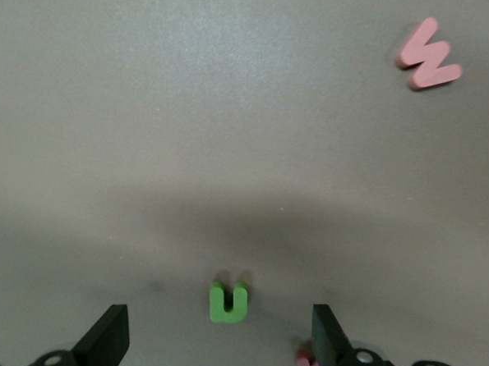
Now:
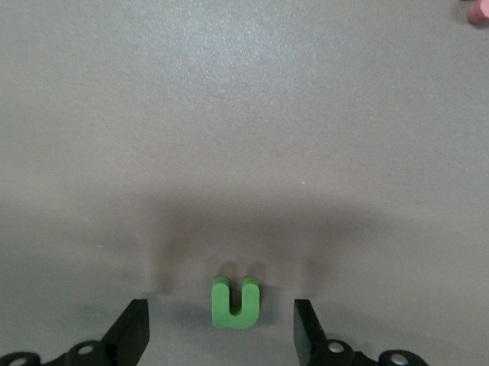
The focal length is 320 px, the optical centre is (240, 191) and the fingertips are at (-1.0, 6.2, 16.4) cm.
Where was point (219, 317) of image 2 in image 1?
[216, 312]
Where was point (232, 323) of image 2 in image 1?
[226, 318]
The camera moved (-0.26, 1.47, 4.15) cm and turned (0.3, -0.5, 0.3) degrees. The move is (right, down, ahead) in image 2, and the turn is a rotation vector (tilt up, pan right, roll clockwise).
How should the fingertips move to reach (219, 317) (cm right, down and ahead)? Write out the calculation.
In image 1: (216, 312)
Lens distortion: small
Without the rotation = (216, 312) rotated by (-0.3, 0.5, -0.3) degrees = (219, 314)
Disparity in y = 314 - 317 = -3 px, too small to triangulate
Estimated depth ~ 15.5 cm
Right of the camera = (x - centre x) * depth / focal length = (219 - 240) * 15.5 / 320 = -1.0 cm
Down from the camera = (y - centre y) * depth / focal length = (317 - 191) * 15.5 / 320 = 6.1 cm
From the fingertips = (right, down, depth) - fingertips = (-1.0, 6.1, 15.5) - (-1.0, 6.2, 16.4) = (0.0, -0.1, -0.9) cm
Between the fingers? yes
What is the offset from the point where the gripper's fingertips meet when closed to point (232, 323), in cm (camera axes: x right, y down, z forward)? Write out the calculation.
In image 1: (226, 318)
Lens distortion: small
Without the rotation = (226, 318) rotated by (-0.3, 0.5, -0.3) degrees = (229, 320)
Disparity in x = 229 - 232 = -3 px, too small to triangulate
Estimated depth ~ 15.6 cm
Right of the camera = (x - centre x) * depth / focal length = (232 - 240) * 15.6 / 320 = -0.4 cm
Down from the camera = (y - centre y) * depth / focal length = (323 - 191) * 15.6 / 320 = 6.4 cm
From the fingertips = (right, down, depth) - fingertips = (-0.4, 6.4, 15.6) - (-1.0, 6.2, 16.4) = (0.6, 0.2, -0.8) cm
Between the fingers? yes
